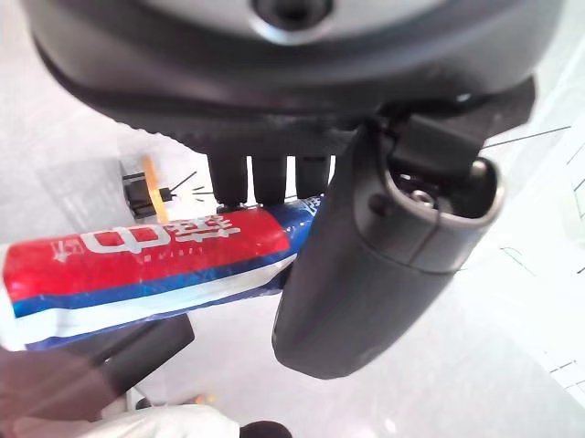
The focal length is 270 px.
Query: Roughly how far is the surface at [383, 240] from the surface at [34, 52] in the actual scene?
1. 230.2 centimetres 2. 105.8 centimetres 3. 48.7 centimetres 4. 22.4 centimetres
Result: 3.
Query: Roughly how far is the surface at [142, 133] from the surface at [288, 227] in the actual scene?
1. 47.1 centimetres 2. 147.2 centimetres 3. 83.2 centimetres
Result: 1.
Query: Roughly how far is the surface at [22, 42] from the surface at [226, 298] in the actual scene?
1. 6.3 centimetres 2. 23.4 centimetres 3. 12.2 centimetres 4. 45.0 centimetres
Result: 4.
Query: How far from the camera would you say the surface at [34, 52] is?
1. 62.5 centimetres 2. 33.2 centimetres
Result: 2.
